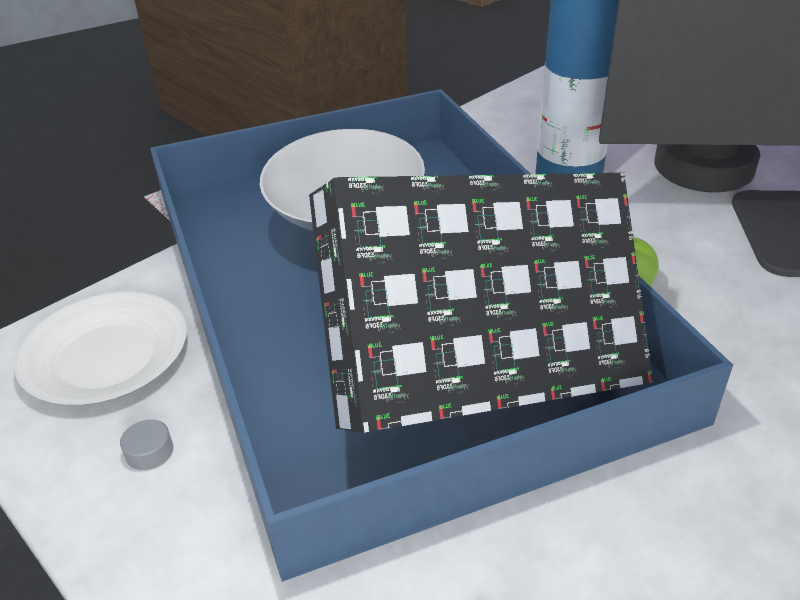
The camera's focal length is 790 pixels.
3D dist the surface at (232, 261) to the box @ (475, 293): 0.389 m
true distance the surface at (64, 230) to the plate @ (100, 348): 1.499 m
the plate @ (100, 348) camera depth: 0.806 m
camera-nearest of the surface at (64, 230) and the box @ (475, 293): The box @ (475, 293)
